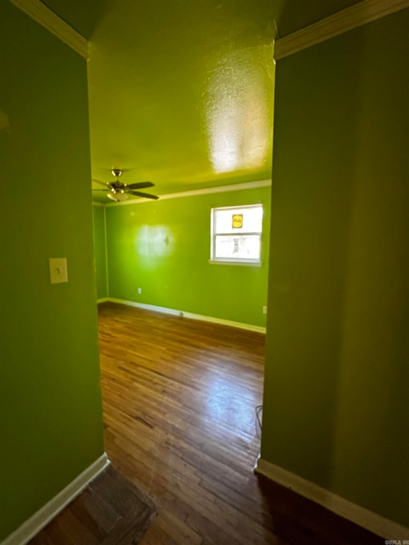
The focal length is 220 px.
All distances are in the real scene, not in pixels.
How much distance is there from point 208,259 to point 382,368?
3352 millimetres

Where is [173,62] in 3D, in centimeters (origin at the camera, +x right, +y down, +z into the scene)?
(-19, -128, 134)

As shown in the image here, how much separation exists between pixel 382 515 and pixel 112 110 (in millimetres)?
3104

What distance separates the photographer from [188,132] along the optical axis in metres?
2.17

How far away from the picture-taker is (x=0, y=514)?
0.97 m

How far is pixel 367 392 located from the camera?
1075 mm

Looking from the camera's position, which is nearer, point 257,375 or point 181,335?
point 257,375

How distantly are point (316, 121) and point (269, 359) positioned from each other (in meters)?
1.30

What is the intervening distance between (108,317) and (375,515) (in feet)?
14.5

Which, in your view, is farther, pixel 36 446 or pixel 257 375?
pixel 257 375

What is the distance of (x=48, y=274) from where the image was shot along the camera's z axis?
1.10 metres

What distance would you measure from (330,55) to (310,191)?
0.62m

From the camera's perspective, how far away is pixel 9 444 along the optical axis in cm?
99

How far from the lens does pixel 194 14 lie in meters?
1.06

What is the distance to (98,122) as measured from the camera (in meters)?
1.98

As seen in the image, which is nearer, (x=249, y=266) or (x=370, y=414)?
(x=370, y=414)

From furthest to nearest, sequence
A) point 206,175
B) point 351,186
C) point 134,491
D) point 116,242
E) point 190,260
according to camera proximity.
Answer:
point 116,242
point 190,260
point 206,175
point 134,491
point 351,186

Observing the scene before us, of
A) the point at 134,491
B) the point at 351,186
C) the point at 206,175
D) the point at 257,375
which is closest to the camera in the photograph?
the point at 351,186

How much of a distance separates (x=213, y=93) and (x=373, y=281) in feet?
5.39

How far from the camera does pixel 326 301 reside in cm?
114

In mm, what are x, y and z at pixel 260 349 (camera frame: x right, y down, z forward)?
(796, 1092, 3150)

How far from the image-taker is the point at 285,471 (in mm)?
1321

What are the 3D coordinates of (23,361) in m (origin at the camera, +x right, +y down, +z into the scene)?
(-0.84, 0.41, 1.02)
